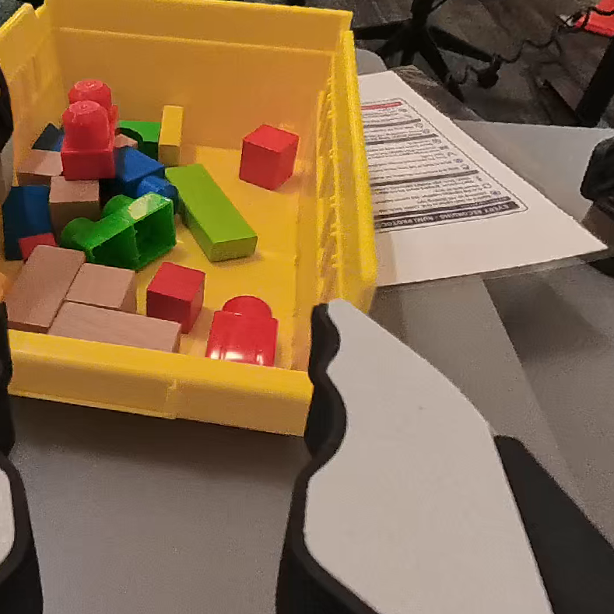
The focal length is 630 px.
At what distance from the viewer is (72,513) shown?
0.246 meters

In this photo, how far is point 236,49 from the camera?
1.464 ft

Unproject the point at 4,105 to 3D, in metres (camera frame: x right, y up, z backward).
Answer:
(-0.144, 0.095, -0.276)

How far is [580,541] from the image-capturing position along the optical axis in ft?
0.271

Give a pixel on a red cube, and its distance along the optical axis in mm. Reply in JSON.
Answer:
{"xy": [268, 155], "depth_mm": 442}

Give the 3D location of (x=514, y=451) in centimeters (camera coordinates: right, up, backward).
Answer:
(2.7, -2.1, -9.5)

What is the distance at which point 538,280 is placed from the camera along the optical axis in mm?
557

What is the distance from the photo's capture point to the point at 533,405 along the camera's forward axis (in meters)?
0.349

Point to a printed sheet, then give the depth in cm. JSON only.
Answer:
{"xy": [464, 174], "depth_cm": 51.3}

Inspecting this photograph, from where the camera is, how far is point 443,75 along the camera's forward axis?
2304 mm

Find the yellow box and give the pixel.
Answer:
(334, 207)

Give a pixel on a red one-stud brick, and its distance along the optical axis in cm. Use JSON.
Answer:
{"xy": [241, 332], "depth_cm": 29.9}

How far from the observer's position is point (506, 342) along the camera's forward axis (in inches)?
14.96

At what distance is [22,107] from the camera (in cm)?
37.6

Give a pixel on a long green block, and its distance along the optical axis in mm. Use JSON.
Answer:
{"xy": [212, 211], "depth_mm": 392}
